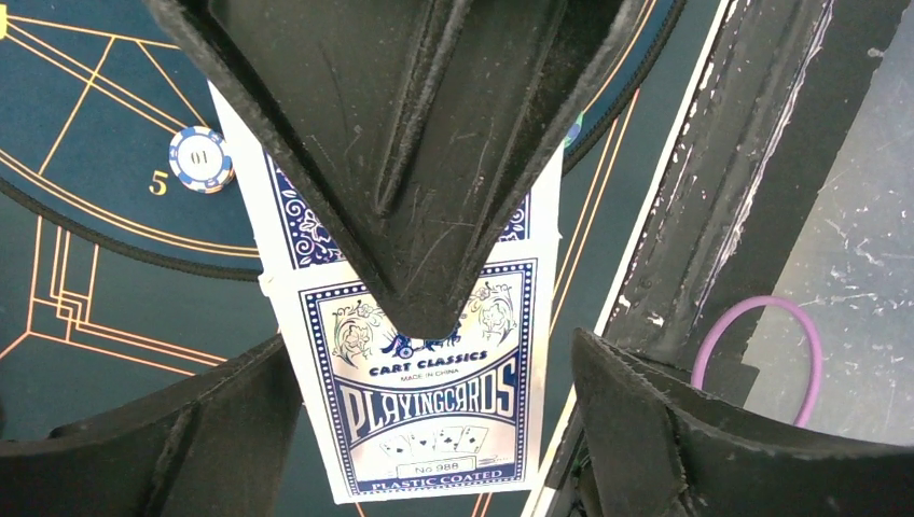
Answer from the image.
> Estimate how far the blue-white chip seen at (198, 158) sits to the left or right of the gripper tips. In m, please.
Looks like 0.164 meters left.
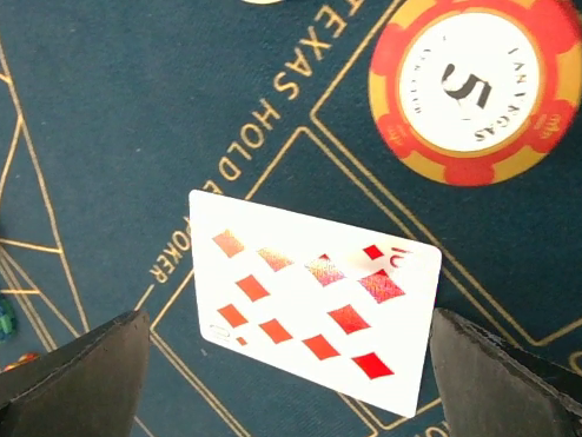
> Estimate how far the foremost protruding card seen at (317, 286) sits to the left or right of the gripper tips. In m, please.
Looks like 0.010 meters right.
